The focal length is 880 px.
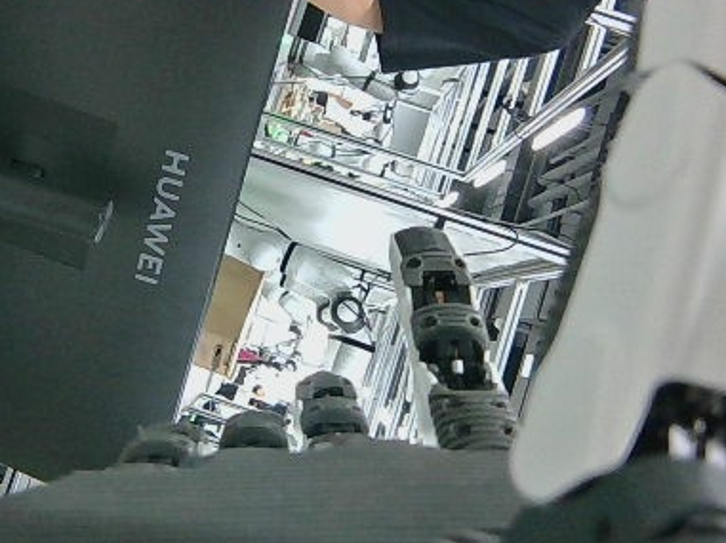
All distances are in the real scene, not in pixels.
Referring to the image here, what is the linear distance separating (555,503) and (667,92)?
3.7 centimetres

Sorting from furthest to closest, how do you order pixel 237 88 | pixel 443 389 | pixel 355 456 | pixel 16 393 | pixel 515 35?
pixel 515 35 > pixel 16 393 > pixel 237 88 > pixel 443 389 > pixel 355 456

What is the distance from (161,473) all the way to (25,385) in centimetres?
67.0

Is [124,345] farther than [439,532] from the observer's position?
Yes

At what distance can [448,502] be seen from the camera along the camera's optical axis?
90 mm

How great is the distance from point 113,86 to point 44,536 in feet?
1.945

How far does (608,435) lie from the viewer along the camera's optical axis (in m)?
0.074

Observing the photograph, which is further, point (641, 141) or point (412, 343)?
point (412, 343)

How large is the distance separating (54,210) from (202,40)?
0.523 feet

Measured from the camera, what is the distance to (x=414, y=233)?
0.235 meters

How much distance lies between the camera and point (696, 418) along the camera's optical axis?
0.072 metres

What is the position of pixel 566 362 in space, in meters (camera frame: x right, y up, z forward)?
(0.018, -0.008, 0.080)

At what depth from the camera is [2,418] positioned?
72.6 centimetres

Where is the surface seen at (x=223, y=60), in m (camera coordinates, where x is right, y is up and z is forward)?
(-0.099, 0.151, 0.618)

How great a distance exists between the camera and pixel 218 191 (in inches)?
25.36

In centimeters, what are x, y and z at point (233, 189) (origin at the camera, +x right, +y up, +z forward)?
(-9.5, 6.0, 64.4)

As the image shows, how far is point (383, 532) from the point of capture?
0.085 meters

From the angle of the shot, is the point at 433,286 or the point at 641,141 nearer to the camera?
the point at 641,141

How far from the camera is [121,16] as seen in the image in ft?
2.032

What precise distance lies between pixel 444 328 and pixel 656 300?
0.129m

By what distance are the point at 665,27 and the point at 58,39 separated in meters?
0.620

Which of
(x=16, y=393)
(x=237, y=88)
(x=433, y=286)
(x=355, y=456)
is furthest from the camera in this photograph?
(x=16, y=393)

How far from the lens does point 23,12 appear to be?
0.629 meters
